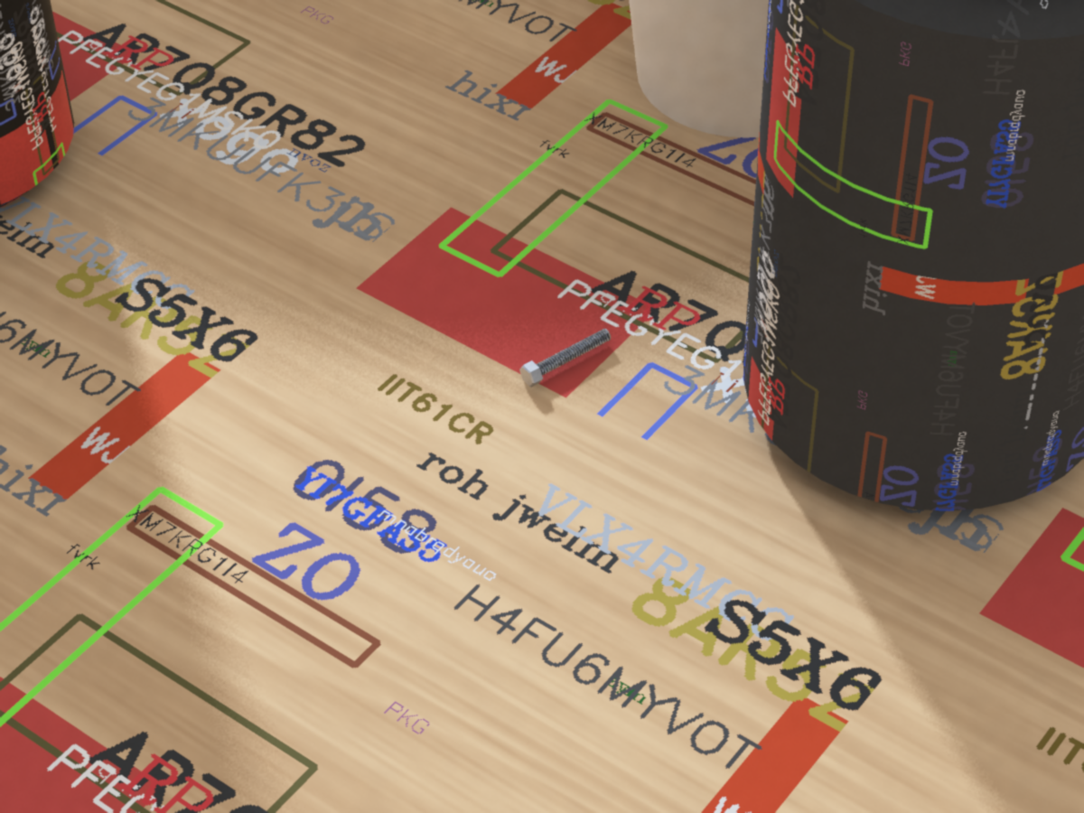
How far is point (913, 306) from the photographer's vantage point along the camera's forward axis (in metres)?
0.43

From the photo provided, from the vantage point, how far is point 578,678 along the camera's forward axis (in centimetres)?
45.0

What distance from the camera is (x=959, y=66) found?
0.39 m

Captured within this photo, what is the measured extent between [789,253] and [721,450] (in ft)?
0.20

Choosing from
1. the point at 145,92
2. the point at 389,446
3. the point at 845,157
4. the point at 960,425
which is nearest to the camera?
the point at 845,157

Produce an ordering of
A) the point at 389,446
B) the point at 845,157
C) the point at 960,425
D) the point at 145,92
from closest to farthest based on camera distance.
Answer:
1. the point at 845,157
2. the point at 960,425
3. the point at 389,446
4. the point at 145,92

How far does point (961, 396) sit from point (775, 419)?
0.05 metres

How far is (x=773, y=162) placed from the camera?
442 mm

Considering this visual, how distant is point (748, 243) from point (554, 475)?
3.37 inches

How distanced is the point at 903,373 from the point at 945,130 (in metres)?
0.06

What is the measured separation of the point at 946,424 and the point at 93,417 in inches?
7.17

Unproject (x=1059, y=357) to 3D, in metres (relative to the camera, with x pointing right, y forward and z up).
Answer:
(0.099, 0.446, 0.009)

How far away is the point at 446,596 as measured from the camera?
46.5cm

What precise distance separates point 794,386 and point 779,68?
0.234ft

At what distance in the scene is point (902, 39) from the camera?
0.39 meters

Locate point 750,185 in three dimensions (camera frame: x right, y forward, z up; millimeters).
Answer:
(50, 552, 53)

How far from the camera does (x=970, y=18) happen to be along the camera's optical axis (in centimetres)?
38.8

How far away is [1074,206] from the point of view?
1.367 ft

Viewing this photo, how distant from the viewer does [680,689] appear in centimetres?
44.8

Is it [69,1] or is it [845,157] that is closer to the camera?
[845,157]

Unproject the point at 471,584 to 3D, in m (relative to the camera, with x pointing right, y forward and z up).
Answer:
(-0.014, 0.467, -0.036)

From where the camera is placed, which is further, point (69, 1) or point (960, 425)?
point (69, 1)

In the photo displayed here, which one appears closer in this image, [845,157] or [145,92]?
[845,157]
